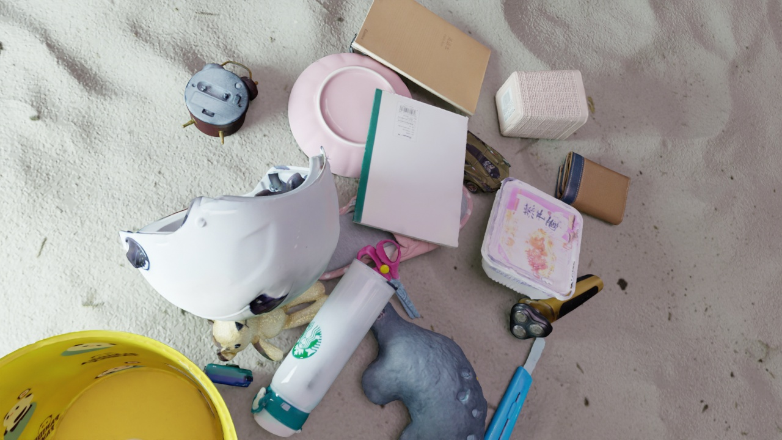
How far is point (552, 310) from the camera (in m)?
0.78
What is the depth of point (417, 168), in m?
0.77
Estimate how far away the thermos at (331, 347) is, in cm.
68.3
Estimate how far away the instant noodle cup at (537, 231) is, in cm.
79.8
